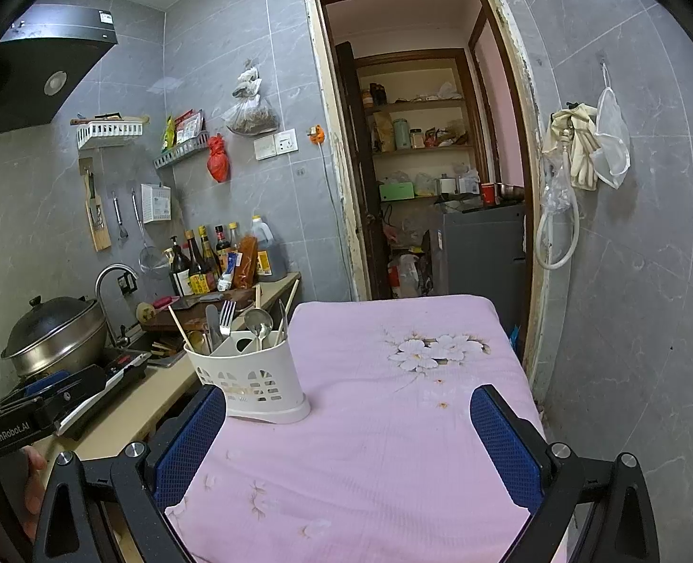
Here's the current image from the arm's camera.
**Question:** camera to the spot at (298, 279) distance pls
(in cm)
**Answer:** around 114.8 centimetres

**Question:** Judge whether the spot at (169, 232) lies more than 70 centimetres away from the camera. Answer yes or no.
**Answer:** yes

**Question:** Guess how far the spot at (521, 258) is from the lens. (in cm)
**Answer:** around 127.7 centimetres

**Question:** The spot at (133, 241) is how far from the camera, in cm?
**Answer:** around 90.1 centimetres

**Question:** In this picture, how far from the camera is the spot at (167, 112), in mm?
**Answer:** around 1006 millimetres

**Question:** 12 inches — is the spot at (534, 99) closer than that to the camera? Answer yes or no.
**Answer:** no

